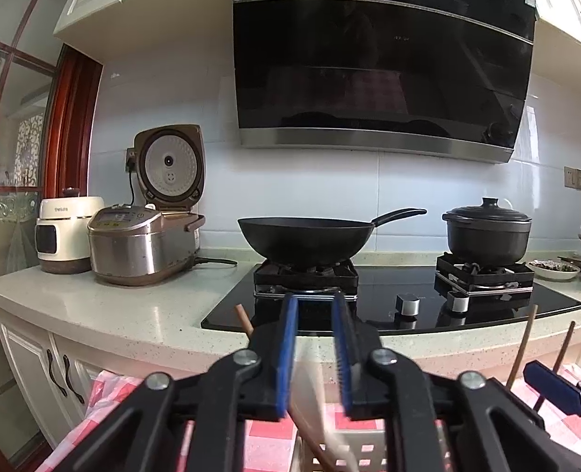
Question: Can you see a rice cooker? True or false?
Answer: True.

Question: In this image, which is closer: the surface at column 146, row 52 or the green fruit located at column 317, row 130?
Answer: Not in view.

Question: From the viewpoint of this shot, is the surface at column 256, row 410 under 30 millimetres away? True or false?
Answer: False.

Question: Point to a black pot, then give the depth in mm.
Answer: column 486, row 230, 531 millimetres

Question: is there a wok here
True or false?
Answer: True.

